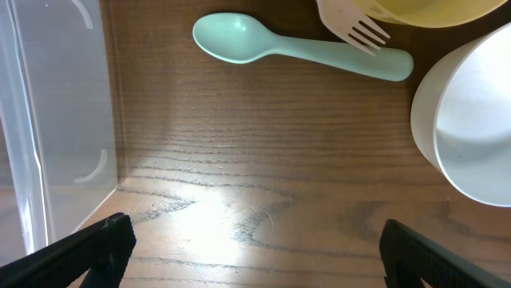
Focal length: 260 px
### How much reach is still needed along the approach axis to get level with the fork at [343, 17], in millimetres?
130 millimetres from the fingertips.

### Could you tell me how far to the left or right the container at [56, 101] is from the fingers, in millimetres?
That's 152 millimetres left.

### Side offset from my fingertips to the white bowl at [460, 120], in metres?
Just about 0.163 metres right.

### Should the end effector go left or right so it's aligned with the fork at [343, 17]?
The fork at [343, 17]? right.

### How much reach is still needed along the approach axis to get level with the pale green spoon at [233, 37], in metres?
Still 0.123 metres.

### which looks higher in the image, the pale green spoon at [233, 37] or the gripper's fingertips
In the image, the pale green spoon at [233, 37] appears higher than the gripper's fingertips.

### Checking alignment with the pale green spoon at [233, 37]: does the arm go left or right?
From what I can see, left.

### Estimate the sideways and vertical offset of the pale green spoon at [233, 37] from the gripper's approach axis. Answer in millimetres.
It's 14 millimetres left and 63 millimetres up.

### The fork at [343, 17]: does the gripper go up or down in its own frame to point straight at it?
The gripper should go up.

